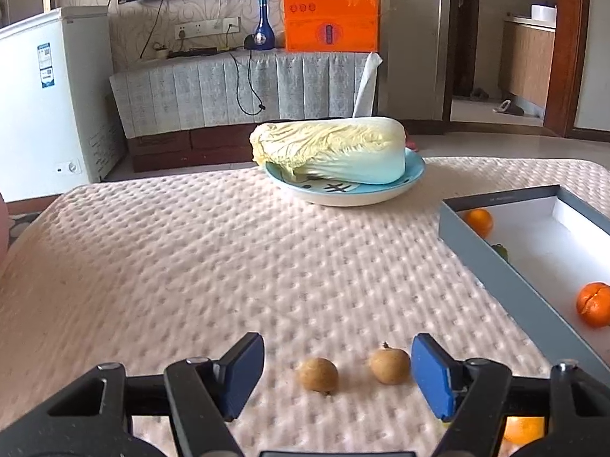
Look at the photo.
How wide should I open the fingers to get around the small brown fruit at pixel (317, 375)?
2.7 centimetres
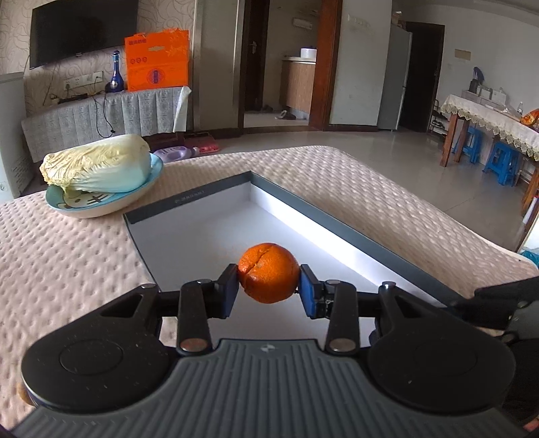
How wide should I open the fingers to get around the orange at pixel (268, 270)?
3.5 centimetres
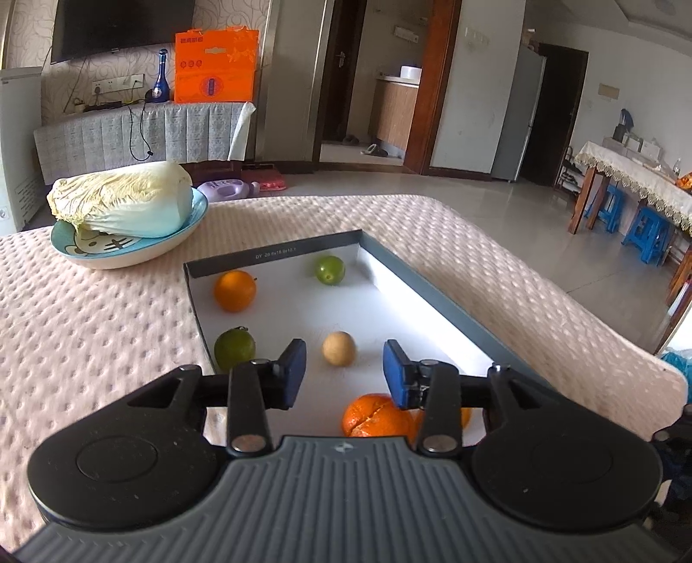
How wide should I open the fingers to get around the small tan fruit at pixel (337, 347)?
2.3 centimetres
